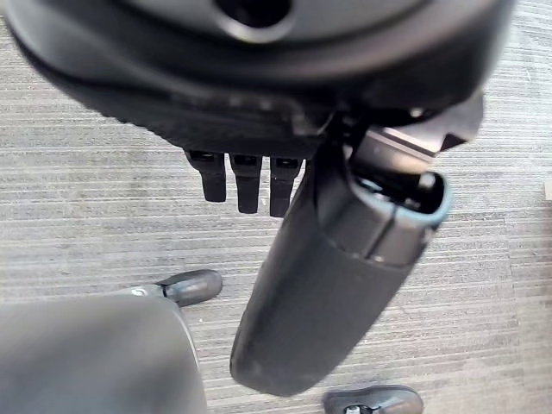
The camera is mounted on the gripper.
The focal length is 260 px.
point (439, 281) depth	66.1cm
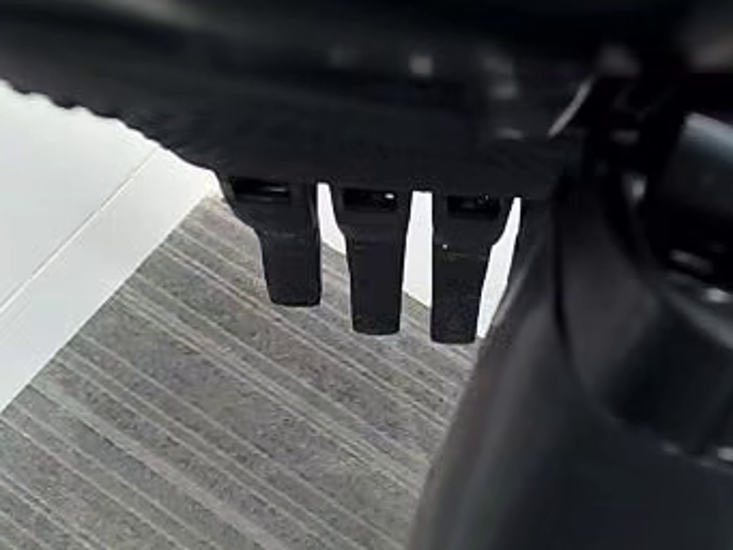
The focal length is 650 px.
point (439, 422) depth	64.1cm
